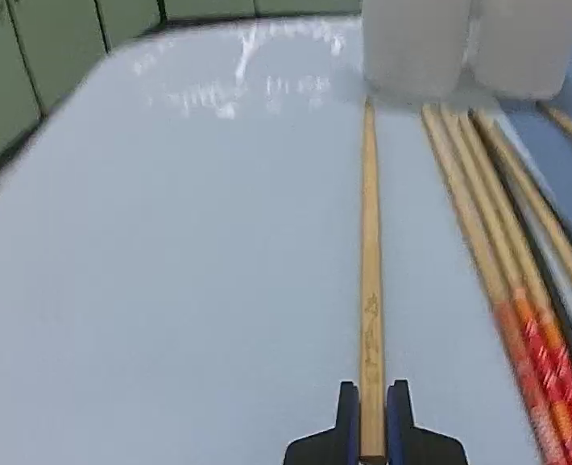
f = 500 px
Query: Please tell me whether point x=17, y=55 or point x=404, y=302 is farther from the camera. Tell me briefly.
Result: Looks like point x=17, y=55.
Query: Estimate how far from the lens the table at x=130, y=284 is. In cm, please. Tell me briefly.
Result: About 20.8 centimeters.
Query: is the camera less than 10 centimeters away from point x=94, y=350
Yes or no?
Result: No.
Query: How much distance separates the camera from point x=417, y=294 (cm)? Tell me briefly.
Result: 18.5 centimeters from the camera.
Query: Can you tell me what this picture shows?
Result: A dark gripper is at a wooden chopstick on a pale surface, with more chopsticks lying to the right and two white, cup-like objects at the back.
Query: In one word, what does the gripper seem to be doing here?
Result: Grasping
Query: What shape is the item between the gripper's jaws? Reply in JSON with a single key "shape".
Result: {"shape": "long, thin and straight, tapering toward the far end"}
